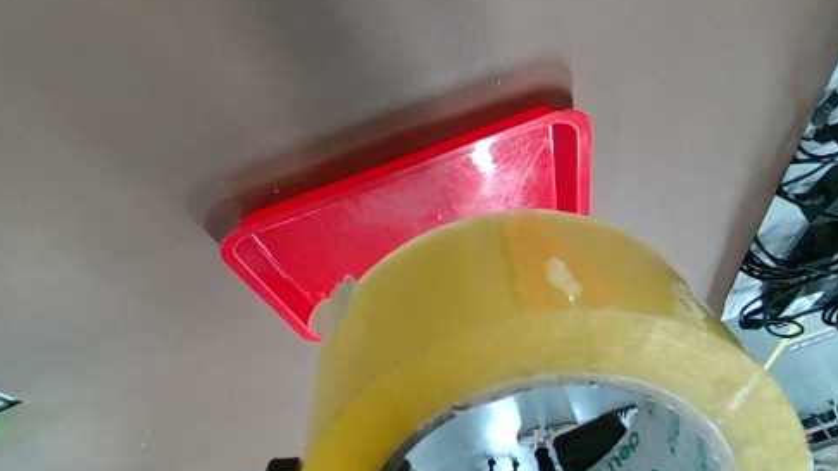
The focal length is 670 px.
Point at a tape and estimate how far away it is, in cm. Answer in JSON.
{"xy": [497, 306], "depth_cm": 12.2}
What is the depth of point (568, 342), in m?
0.12
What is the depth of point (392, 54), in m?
0.47
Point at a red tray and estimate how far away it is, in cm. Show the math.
Pixel: (297, 245)
Opposite edges: (255, 290), (591, 132)
Span in pixels = √((591 − 255)² + (290 − 132)²) = 371 px
Physical span ≈ 33.4 cm
Depth = focal length × physical span / span in pixels = 670 × 33.4 / 371 = 60.3 cm
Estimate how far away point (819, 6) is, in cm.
53.4
